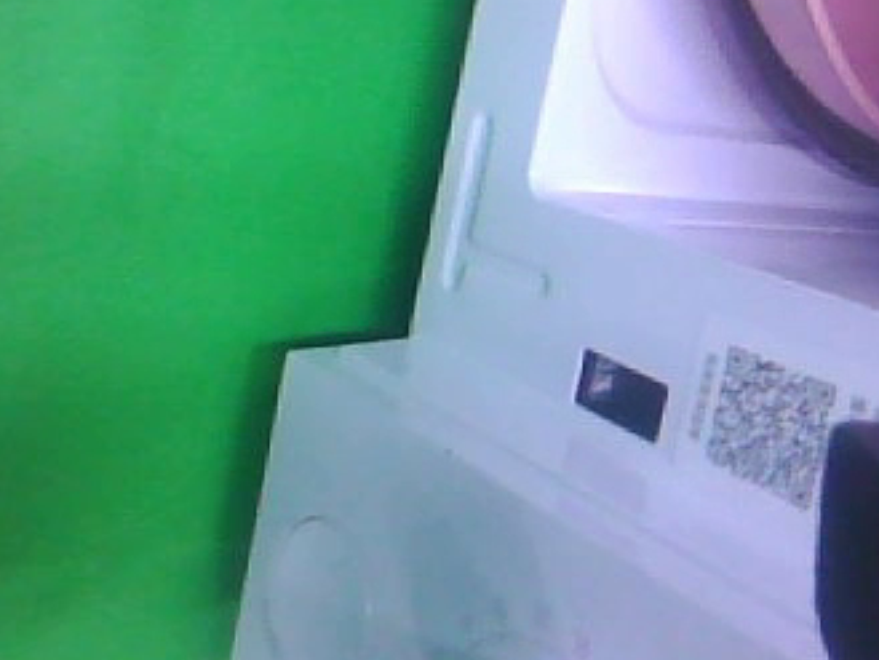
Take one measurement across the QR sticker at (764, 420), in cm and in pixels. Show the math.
True span ≈ 1.7 cm
Endpoints: (742, 477), (785, 368)
Span in the image = √((785 - 742)² + (477 - 368)²) = 117 px
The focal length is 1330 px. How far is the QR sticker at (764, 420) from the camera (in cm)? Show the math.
Depth = focal length × true span / span in the image = 1330 × 1.7 / 117 = 19.3 cm
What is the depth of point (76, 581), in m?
0.29
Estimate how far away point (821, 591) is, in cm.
11.8
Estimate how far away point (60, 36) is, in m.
0.25
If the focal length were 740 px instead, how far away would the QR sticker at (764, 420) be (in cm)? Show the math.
Depth = focal length × true span / span in the image = 740 × 1.7 / 117 = 10.8 cm
